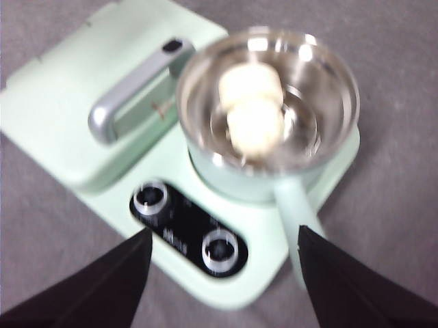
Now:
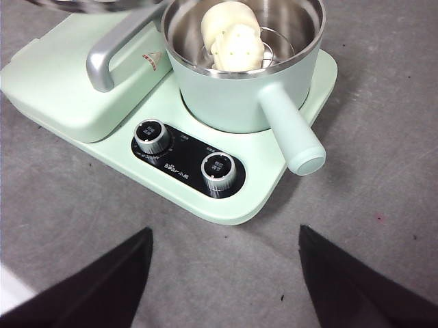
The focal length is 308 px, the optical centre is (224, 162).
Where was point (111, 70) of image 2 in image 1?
[115, 120]
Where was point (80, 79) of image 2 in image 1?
[81, 123]
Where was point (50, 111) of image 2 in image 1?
[45, 158]
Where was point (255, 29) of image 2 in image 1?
[278, 103]
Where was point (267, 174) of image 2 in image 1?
[271, 260]
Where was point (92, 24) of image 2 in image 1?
[100, 51]
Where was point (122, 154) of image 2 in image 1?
[119, 212]
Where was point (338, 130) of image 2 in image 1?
[349, 200]
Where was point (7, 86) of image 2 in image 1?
[1, 119]
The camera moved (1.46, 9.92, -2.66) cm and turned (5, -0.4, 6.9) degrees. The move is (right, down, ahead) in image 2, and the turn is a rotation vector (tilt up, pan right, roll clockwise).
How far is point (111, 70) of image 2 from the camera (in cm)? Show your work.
In image 1: (115, 120)
Lens distortion: small
Without the rotation = (115, 120) rotated by (-5, 0.4, -6.9) degrees = (115, 160)
Parallax in y = 160 - 70 = 90 px
Pixels from centre = 160 - 162 = -2 px
Depth = (focal length * move down - pixels from centre * move ahead) / parallax = (308 * 9.92 - (-2) * (-2.66)) / 90 = (3055.36 - 5.32) / 90 = 3050.04 / 90 = 33.9 cm
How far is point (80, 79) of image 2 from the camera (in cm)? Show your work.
In image 1: (81, 123)
Lens distortion: small
Without the rotation = (81, 123) rotated by (-5, 0.4, -6.9) degrees = (82, 167)
Parallax in y = 167 - 79 = 88 px
Pixels from centre = 167 - 162 = 5 px
Depth = (focal length * move down - pixels from centre * move ahead) / parallax = (308 * 9.92 - 5 * (-2.66)) / 88 = (3055.36 - (-13.3)) / 88 = 3068.66 / 88 = 34.9 cm
